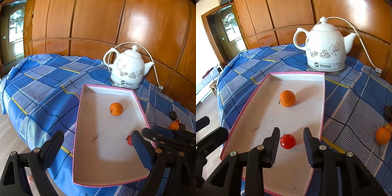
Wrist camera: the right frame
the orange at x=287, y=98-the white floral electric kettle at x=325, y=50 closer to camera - the orange
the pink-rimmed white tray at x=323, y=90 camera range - 20.4 centimeters
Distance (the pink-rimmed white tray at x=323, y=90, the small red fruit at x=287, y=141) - 13.4 centimeters
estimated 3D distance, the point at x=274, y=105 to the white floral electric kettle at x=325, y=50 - 21.7 centimeters
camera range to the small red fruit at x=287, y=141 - 14.2 centimeters
